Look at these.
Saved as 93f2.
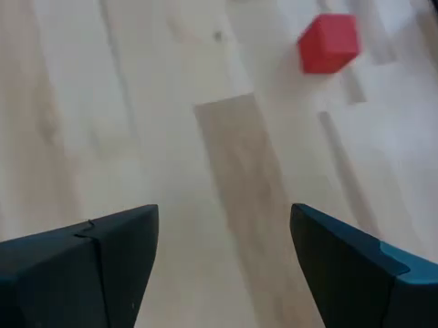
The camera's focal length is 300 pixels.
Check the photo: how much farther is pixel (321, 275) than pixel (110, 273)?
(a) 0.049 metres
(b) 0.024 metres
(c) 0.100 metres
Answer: b
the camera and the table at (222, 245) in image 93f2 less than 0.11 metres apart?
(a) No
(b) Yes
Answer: a
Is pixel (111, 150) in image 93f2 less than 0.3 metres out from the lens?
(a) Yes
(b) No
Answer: a
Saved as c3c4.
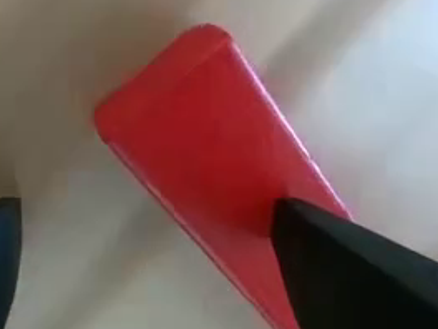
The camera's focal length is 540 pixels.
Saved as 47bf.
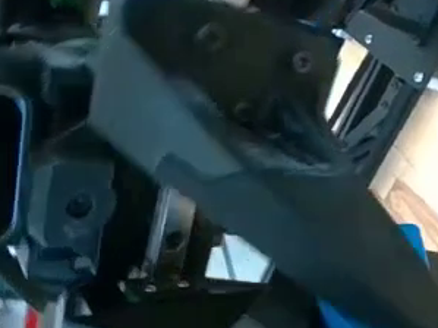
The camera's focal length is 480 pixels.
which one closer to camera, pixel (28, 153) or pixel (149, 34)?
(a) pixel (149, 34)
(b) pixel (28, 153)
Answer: a
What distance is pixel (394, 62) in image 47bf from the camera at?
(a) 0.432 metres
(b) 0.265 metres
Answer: a
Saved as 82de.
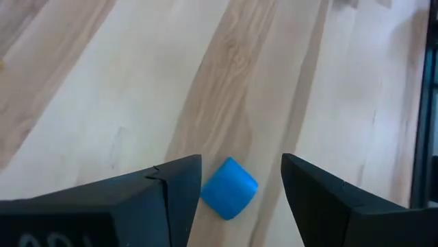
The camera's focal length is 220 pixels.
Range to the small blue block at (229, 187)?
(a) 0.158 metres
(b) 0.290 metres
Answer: a
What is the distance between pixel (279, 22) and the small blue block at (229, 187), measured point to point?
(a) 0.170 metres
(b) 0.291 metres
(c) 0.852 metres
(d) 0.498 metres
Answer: a
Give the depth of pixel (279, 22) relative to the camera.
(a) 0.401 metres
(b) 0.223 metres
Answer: b
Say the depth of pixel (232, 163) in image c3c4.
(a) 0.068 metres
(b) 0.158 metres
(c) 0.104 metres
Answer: c
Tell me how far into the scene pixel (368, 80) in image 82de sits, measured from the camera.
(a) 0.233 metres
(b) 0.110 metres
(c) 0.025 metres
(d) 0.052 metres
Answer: a
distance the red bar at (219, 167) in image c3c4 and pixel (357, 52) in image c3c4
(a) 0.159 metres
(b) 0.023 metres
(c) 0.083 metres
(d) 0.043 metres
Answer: d
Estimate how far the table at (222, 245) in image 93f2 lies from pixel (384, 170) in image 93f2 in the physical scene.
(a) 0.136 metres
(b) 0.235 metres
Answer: a
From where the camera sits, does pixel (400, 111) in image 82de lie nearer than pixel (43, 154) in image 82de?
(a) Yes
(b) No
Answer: b
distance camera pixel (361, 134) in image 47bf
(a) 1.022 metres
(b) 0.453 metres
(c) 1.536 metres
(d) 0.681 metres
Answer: b
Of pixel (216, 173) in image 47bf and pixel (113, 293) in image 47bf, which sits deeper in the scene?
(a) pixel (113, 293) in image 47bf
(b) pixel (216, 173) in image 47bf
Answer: a
